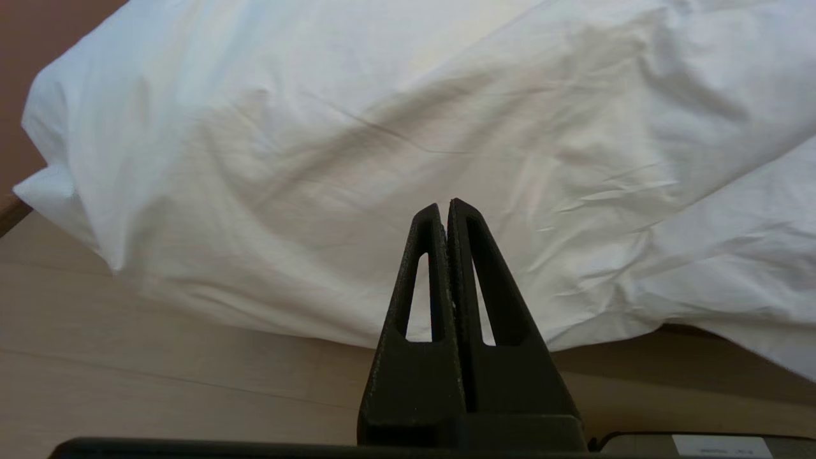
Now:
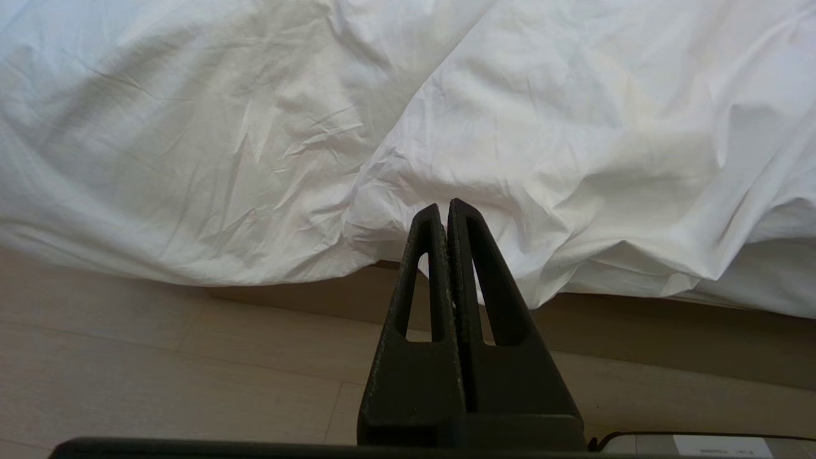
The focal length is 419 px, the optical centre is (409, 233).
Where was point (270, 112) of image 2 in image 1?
[548, 164]
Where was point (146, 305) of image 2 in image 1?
[258, 346]
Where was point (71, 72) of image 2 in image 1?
[323, 120]
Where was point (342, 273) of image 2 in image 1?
[593, 341]
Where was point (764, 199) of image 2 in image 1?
out of view
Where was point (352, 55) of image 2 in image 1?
[673, 102]
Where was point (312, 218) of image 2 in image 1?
[581, 283]
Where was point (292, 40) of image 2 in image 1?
[596, 82]
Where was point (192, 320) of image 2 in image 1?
[312, 362]
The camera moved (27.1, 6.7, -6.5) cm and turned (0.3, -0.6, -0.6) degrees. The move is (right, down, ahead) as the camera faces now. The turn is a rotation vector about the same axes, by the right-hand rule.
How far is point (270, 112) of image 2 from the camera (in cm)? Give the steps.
Same point in image 1: (548, 164)
Lens distortion: small
With the camera's turn undone = (548, 164) rotated by (-0.3, 0.6, 0.6) degrees = (553, 167)
Parallax in x = 553 - 270 = 283 px
Pixels from centre = 553 - 409 = 144 px
Depth = (focal length * move right - pixels from centre * move ahead) / parallax = (419 * 27.1 - 144 * (-6.5)) / 283 = (11354.9 - (-936)) / 283 = 12290.9 / 283 = 43.4 cm
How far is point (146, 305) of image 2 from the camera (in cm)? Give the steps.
Same point in image 1: (258, 346)
Lens distortion: small
With the camera's turn undone = (258, 346) rotated by (-0.3, 0.6, 0.6) degrees = (262, 346)
Parallax in x = 262 - 146 = 116 px
Pixels from centre = 262 - 409 = -147 px
Depth = (focal length * move right - pixels from centre * move ahead) / parallax = (419 * 27.1 - (-147) * (-6.5)) / 116 = (11354.9 - 955.5) / 116 = 10399.4 / 116 = 89.6 cm
